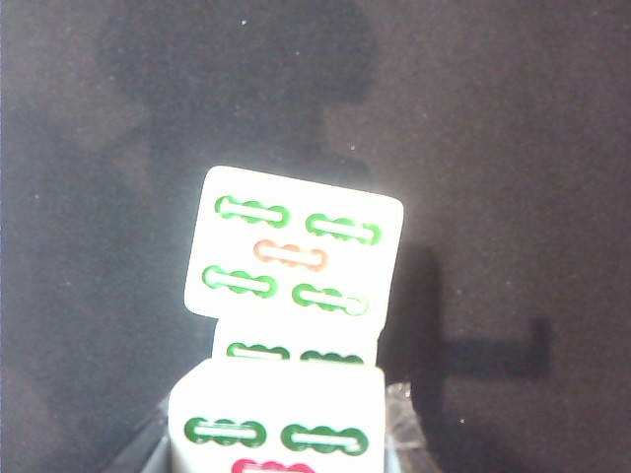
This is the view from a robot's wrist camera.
The camera is separated from point (471, 33) by 0.140 m.
Between point (150, 431) and point (175, 308), the one more in the foreground is point (150, 431).
The estimated depth of point (356, 232) from the camera is 0.100 m.
